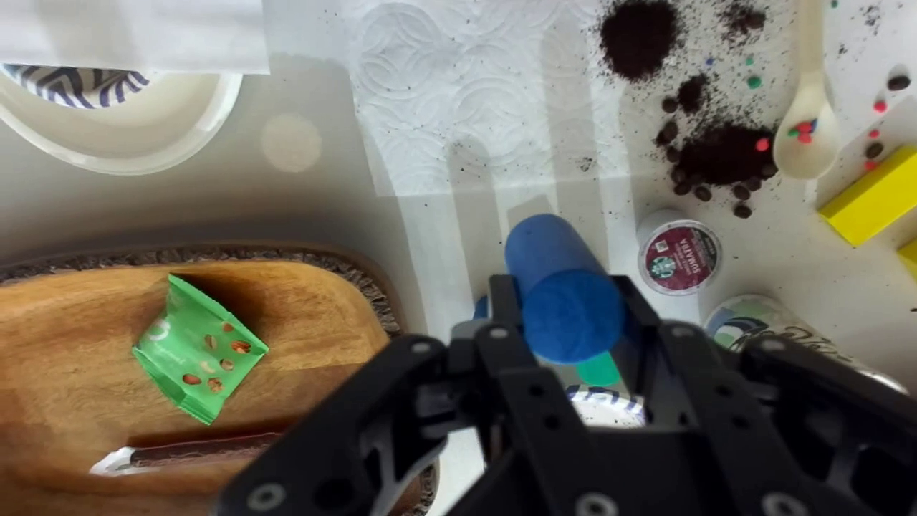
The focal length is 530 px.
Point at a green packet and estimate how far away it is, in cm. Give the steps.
Position in the image: (204, 351)
Endpoints: (155, 321), (238, 385)
Apparent span = √((238 − 155)² + (385 − 321)²) = 105 px
True span ≈ 7.8 cm
Depth = focal length × true span / apparent span = 530 × 7.8 / 105 = 39.4 cm
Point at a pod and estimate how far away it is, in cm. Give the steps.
Position in the image: (680, 257)
Endpoints: (649, 286), (707, 228)
Apparent span = √((707 − 649)² + (286 − 228)²) = 82 px
True span ≈ 4.8 cm
Depth = focal length × true span / apparent span = 530 × 4.8 / 82 = 31.0 cm
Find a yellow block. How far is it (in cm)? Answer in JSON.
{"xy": [870, 197], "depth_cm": 31.7}
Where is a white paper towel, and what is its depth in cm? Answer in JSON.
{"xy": [466, 94], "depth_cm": 34.0}
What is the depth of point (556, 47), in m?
0.321
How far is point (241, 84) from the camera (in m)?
0.356
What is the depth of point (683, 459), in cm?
9.0
